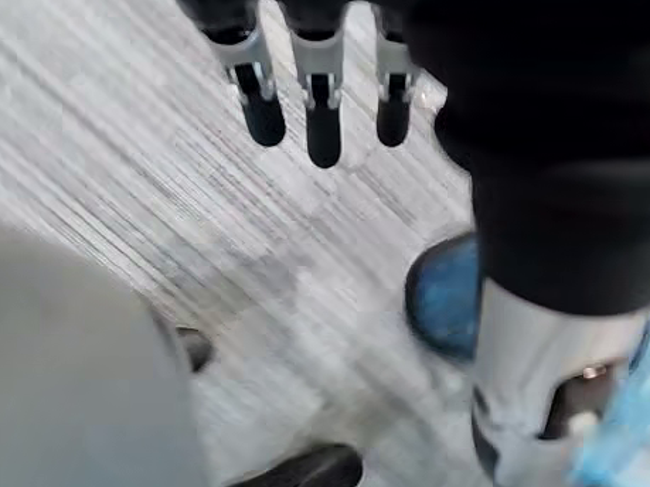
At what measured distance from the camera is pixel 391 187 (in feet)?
2.095

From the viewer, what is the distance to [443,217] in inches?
25.90

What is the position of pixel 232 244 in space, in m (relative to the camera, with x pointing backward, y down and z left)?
(-0.572, 0.000, 0.117)

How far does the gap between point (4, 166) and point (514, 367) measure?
0.615m

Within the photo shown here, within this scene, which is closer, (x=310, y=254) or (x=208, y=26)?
(x=208, y=26)

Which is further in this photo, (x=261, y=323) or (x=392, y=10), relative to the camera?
(x=261, y=323)

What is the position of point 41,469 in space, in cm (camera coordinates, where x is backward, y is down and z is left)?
(-16.4, 8.0, 9.9)

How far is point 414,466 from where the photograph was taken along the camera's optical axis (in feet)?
1.984

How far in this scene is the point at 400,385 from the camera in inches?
24.08

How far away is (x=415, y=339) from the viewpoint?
62.5 centimetres

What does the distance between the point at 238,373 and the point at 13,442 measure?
16.31 inches

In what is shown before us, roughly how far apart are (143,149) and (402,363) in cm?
45.1

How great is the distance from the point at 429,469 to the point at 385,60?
2.061 feet

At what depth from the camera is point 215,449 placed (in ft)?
1.785

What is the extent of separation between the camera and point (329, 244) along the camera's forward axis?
1.985 feet

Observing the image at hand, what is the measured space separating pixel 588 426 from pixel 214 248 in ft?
1.764

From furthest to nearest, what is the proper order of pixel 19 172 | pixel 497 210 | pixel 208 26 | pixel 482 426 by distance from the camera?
1. pixel 19 172
2. pixel 208 26
3. pixel 482 426
4. pixel 497 210

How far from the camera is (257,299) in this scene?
57.4 cm

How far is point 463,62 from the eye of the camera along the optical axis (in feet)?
0.158

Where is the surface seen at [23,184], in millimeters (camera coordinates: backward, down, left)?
(-527, -68, 341)

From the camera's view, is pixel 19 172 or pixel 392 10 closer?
pixel 392 10

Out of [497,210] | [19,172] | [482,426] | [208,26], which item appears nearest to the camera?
[497,210]

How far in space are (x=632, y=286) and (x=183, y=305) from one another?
1.801 feet
